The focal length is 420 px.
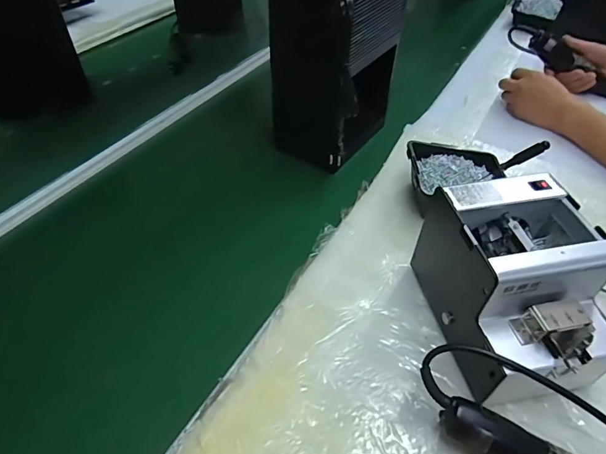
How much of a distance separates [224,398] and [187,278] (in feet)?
1.386

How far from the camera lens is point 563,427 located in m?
0.421

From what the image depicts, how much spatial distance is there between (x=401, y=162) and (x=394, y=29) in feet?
0.694

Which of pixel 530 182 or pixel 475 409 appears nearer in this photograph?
pixel 475 409

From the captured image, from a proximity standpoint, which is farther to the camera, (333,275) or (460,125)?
(460,125)

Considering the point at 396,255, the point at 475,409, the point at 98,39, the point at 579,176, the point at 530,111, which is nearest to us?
the point at 475,409

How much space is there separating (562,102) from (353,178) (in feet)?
1.238

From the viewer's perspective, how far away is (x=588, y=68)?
85.1 centimetres

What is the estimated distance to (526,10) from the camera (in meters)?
1.108

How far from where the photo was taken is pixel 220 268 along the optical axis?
32.79 inches

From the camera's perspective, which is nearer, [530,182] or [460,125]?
[530,182]

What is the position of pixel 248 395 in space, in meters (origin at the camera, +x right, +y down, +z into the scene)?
(-0.056, 0.171, 0.429)

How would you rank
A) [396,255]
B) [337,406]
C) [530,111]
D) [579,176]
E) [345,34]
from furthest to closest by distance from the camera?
[530,111] > [579,176] > [396,255] > [345,34] > [337,406]

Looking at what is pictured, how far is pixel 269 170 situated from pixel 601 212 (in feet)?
1.861

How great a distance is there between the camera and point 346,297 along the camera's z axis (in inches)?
20.05

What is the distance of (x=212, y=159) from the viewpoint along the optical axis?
0.875 meters

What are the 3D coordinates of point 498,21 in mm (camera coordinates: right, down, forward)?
(534, -565, 1150)

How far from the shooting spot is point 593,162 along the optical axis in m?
0.710

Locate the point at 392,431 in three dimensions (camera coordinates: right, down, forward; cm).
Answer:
(8.5, 19.5, 40.7)

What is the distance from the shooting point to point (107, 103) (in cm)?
86.8

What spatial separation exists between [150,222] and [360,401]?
1.842 feet

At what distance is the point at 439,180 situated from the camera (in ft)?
1.930

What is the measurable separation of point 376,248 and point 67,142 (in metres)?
0.609
